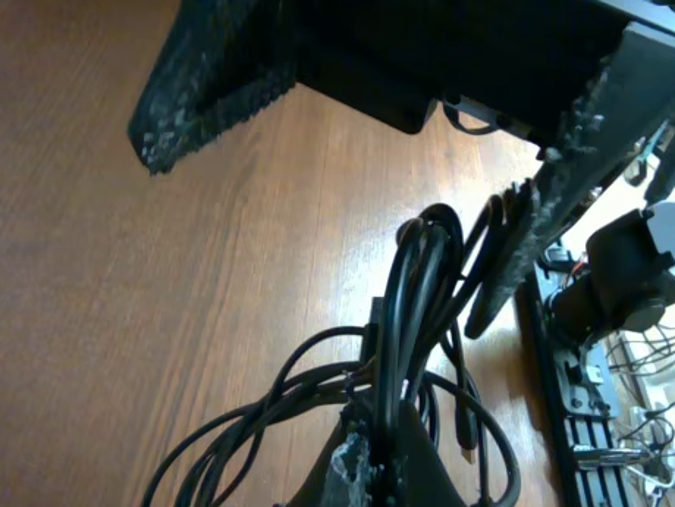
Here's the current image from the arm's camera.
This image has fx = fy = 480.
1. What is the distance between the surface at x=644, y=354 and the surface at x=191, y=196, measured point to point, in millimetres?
About 1682 millimetres.
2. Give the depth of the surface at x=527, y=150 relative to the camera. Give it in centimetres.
The surface at x=527, y=150 sits about 68.4 centimetres away.
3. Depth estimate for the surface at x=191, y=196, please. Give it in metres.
0.472 metres, roughly.
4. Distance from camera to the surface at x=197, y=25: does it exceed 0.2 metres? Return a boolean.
False
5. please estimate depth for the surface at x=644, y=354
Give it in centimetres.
The surface at x=644, y=354 sits about 155.7 centimetres away.
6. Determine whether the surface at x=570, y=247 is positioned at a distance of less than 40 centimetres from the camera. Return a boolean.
False
